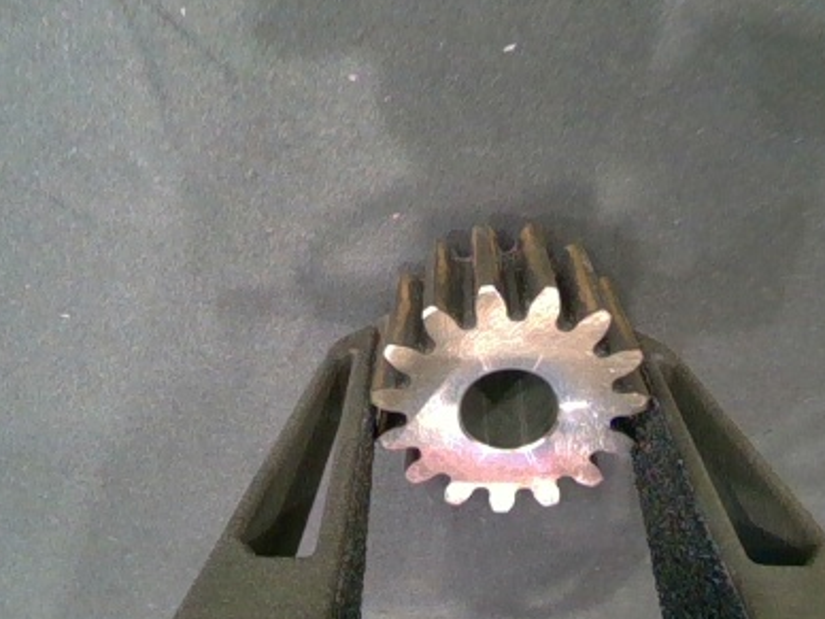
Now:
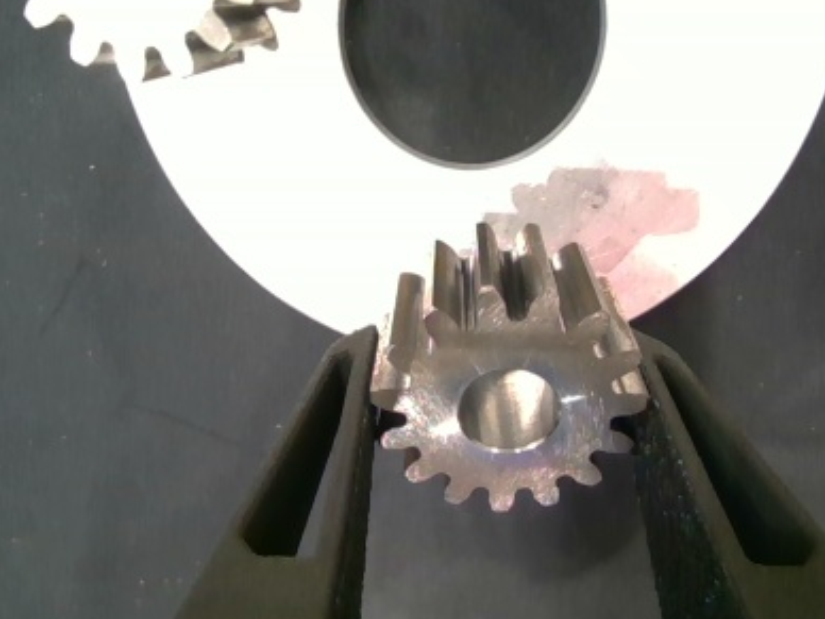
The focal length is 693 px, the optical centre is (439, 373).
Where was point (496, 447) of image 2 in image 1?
moved
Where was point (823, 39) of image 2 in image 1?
out of view
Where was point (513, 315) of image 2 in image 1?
moved
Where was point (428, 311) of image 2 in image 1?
moved
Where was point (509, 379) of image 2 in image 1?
moved
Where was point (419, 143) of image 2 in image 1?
out of view
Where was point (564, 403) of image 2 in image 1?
moved
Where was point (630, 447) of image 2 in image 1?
on the gripper
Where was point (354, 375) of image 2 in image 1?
on the gripper
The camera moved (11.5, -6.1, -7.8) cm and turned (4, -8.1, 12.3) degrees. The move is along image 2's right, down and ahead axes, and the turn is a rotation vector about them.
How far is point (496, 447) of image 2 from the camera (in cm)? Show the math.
Match in image 1: it moved, so can't triangulate
Depth by eye ≈ 10.7 cm
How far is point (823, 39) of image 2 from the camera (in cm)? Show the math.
Match in image 1: out of view, so can't triangulate
Depth by eye ≈ 12.7 cm
